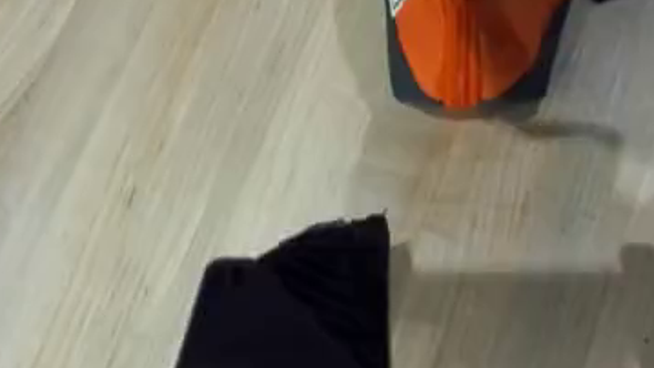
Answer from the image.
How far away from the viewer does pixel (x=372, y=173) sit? Approx. 0.329 m
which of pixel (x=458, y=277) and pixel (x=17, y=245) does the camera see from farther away Pixel (x=17, y=245)
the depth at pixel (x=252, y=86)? Approx. 0.355 m
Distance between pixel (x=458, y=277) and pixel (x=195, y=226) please Approx. 0.134 m
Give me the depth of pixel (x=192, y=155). Approx. 0.353 m
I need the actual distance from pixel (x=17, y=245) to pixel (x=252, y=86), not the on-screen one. Approx. 0.147 m
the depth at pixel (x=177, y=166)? Approx. 0.353 m
